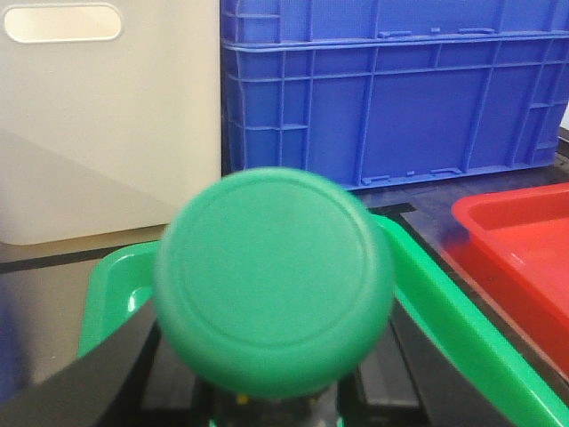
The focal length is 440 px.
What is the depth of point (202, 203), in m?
0.077
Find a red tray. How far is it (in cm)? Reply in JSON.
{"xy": [518, 260], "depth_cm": 34.7}
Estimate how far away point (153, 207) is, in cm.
41.9
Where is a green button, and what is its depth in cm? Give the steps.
Position in the image: (273, 288)
Opposite edges: (176, 351), (370, 216)
Size in the image = sqrt((370 - 176)^2 + (351 - 216)^2) = 236 px
Real size: about 3.8 cm
Distance from the camera = focal length * real size / size in the image = 440 * 3.8 / 236 = 7.1 cm
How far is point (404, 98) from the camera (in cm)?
46.2
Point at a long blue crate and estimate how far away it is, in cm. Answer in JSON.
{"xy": [372, 115], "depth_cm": 46.2}
